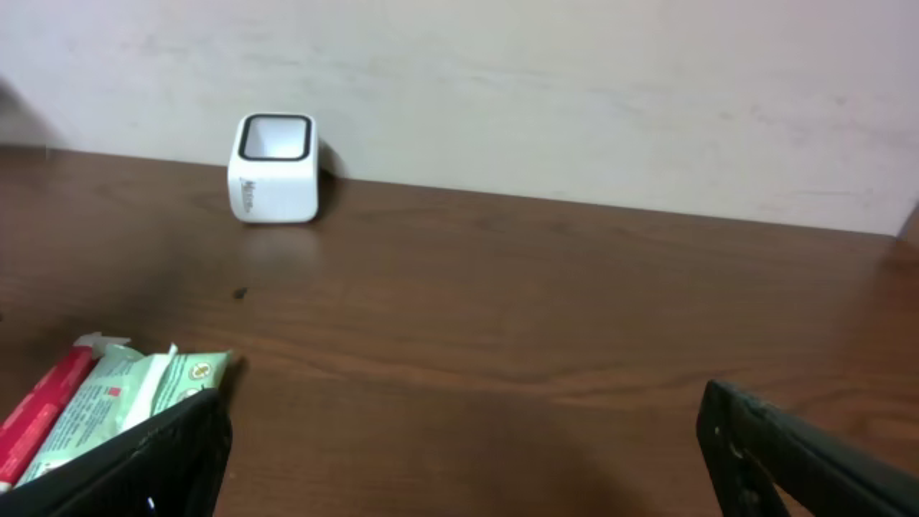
Is the scanner at [274, 167] right of the gripper or left of it?
Left
Give the along-axis distance from the fingertip plane to the scanner at [274, 167]. A rough figure will do.
Approx. 393 mm
What advance is still needed to bring the fingertips level with the green packet at [122, 402]? A rough figure will do.
Approx. 128 mm
How much lateral travel brings the tool tip in line with the green packet at [122, 402]? A rough figure will do.
Left by 187 mm
